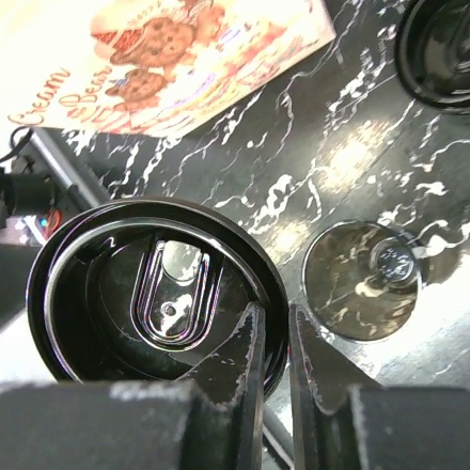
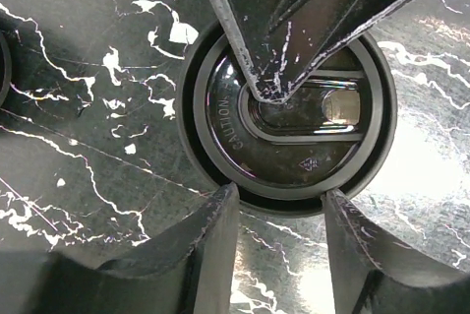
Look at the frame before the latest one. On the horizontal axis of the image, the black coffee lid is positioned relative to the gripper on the right.
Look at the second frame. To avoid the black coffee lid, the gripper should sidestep left.
